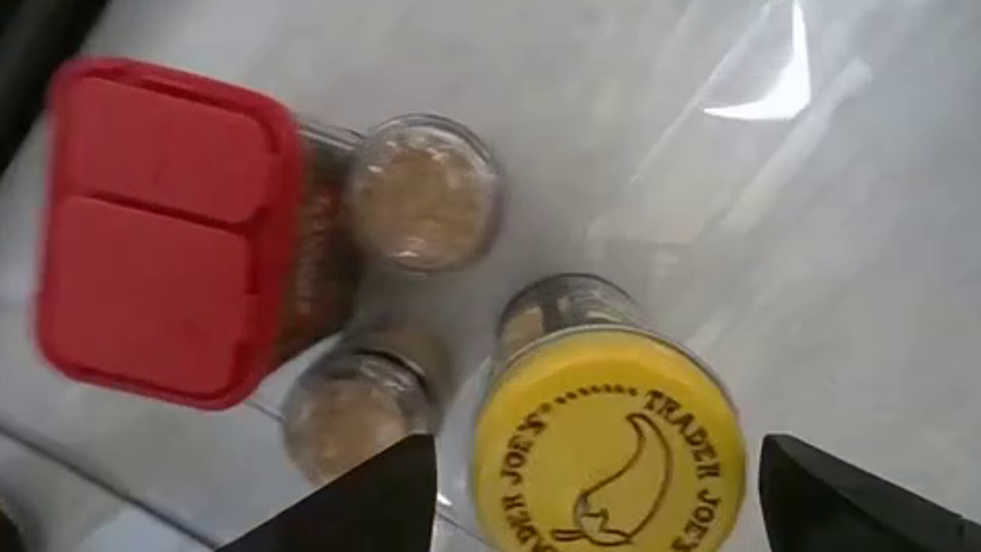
Relative to the end effector, the red square-topped box at 161,222 falls on the left.
The yellow-lidded spice jar at 600,470 sits 112 mm from the camera.
Ignoring sideways offset, the red square-topped box at 161,222 is ahead of the fingertips along the tool axis by 32 mm.
The planar move that aligns the end effector with the yellow-lidded spice jar at 600,470 is 1 mm to the left and 2 mm down.
